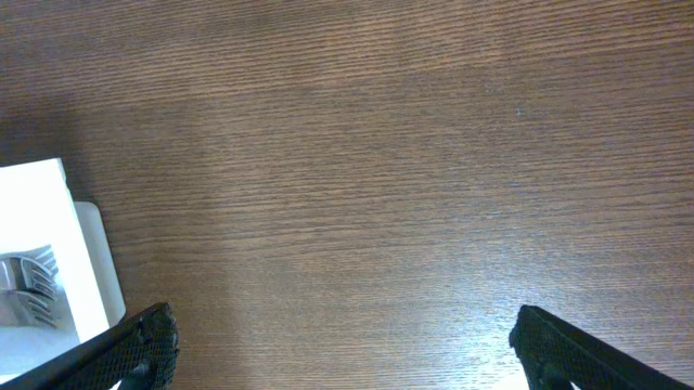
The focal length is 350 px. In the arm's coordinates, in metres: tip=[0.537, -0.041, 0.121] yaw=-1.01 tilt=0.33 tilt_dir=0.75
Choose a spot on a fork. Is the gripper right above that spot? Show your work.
Fork: pixel (25, 309)
Spot straight below the gripper: (357, 228)
Gap right in the image ≈ -0.221 m
Gap up in the image ≈ -0.057 m
Image right, in the arm's axes = (cos(yaw), sin(yaw)) = (cos(-1.01), sin(-1.01)) = (0.532, -0.847)
Image up, in the arm's axes = (-sin(yaw), cos(yaw)) = (0.847, 0.532)
Move = gap right × image right + gap up × image up = -0.221 × (0.532, -0.847) + (-0.057) × (0.847, 0.532) = (-0.166, 0.157) m
Goal = tip + move = (0.537, -0.041) + (-0.166, 0.157) = (0.371, 0.116) m
Length of the move = √((-0.166)² + 0.157²) = 0.228 m
Lined up (within 0.02 m)? 0.228 ≥ 0.02, so no
